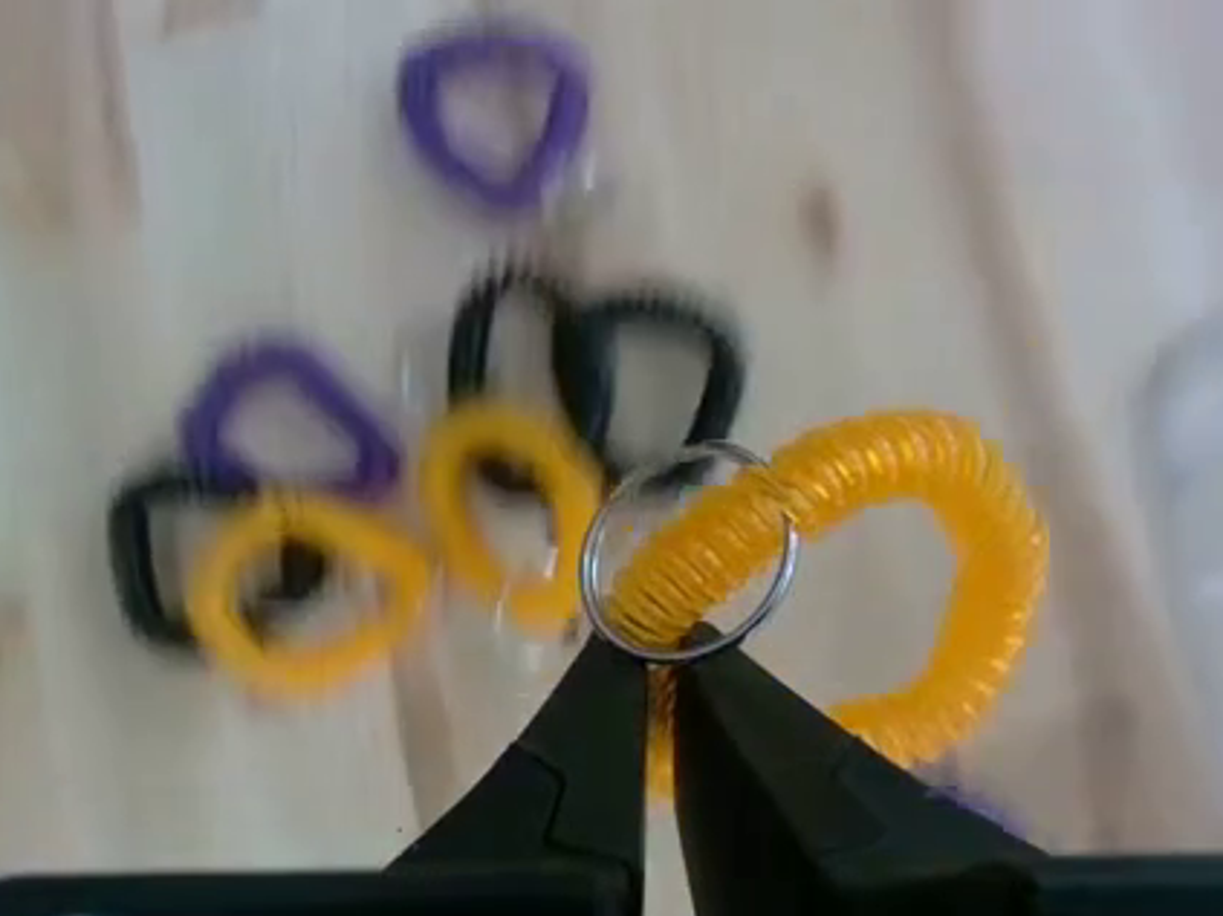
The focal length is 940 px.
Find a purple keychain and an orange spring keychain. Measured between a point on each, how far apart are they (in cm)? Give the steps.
Purple keychain: at (276, 359), depth ≈ 23.8 cm
Orange spring keychain: at (891, 458), depth ≈ 10.5 cm
Gap across the image ≈ 11.7 cm
Depth gap = 23.8 - 10.5 = 13.3 cm
Straight-line distance = √(gap across the image² + depth gap²) = √(11.7² + 13.3²) = 17.7 cm
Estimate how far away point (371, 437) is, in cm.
23.6
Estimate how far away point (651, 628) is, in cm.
9.9
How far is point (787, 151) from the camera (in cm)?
24.3
